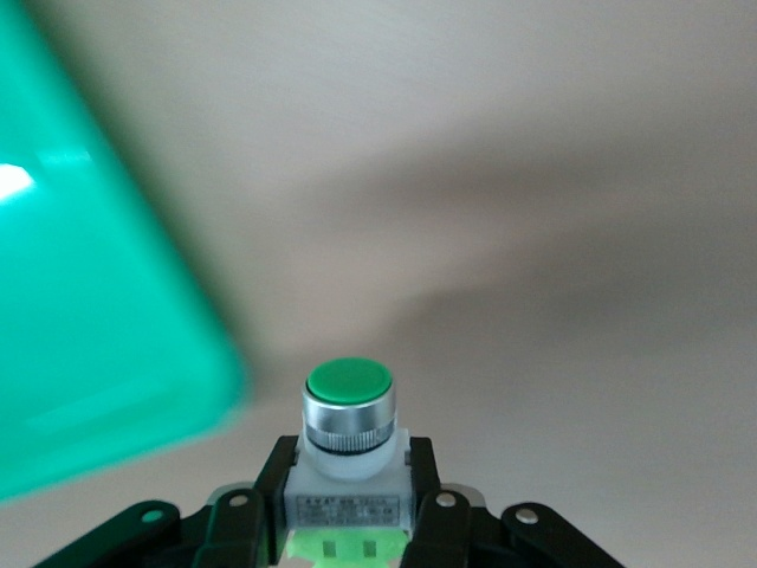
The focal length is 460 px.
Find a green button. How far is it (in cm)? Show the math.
Position in the image: (350, 381)
Endpoints: (308, 381), (390, 381)
Span in the image = 390 - 308 = 82 px
Physical span ≈ 2.5 cm
Distance = focal length · physical span / span in the image = 460 · 2.5 / 82 = 14.0 cm
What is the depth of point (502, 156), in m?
0.195
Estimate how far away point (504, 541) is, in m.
0.107
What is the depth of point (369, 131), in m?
0.196
